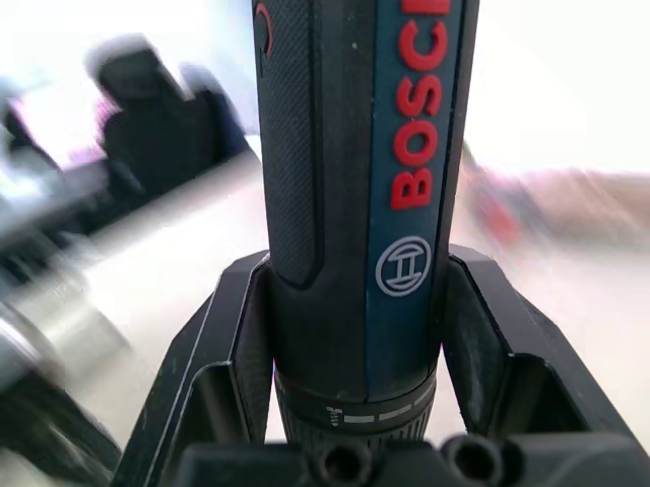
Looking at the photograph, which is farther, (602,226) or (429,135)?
(602,226)

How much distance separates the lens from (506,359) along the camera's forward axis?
2.32 inches

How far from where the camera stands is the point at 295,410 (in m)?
0.087

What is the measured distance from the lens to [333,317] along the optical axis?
71 mm

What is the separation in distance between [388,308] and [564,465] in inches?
1.30

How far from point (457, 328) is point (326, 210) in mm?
35

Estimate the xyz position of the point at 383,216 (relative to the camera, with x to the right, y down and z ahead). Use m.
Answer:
(0.009, -0.004, 0.063)

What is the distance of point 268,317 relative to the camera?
0.274 ft

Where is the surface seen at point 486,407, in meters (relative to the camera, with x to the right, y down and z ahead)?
(0.027, 0.027, 0.064)

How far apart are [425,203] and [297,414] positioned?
0.055 metres

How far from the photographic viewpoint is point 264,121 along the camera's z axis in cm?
6.8

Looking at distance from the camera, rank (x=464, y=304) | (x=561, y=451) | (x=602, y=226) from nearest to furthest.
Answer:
(x=561, y=451)
(x=464, y=304)
(x=602, y=226)

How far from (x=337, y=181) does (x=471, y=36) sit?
0.031 metres

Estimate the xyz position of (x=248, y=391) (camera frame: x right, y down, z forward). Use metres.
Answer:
(-0.013, 0.025, 0.066)

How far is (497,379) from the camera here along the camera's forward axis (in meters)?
0.061

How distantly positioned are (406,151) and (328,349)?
0.039 metres

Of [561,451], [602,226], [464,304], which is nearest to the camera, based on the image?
[561,451]

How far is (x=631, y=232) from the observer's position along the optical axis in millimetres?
350

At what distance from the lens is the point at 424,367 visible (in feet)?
0.264

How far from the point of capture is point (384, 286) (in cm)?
6.8

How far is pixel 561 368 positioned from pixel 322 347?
0.128ft

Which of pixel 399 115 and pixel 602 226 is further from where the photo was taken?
pixel 602 226

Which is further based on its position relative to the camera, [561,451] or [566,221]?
[566,221]
